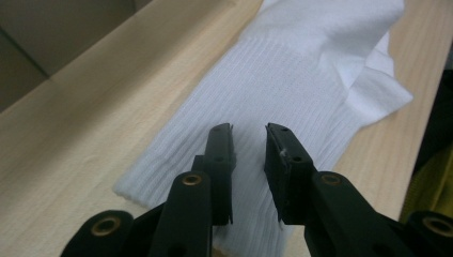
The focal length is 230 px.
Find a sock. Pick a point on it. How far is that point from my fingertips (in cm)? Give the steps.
Where the fingertips would meet: pixel (247, 141), depth ≈ 11.2 cm
Sock: pixel (298, 75), depth ≈ 11.9 cm
Forward = object depth - fingertip depth = 11.9 - 11.2 = 0.7 cm
Right of the fingertips ≈ 2.7 cm
Down from the fingertips ≈ -3.4 cm
Straight-line distance = √(forward² + right² + down²) = √(0.7² + 2.7² + (-3.4)²) = 4.4 cm
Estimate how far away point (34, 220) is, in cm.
9.5
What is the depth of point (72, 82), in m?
0.115
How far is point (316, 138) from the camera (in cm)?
11.0
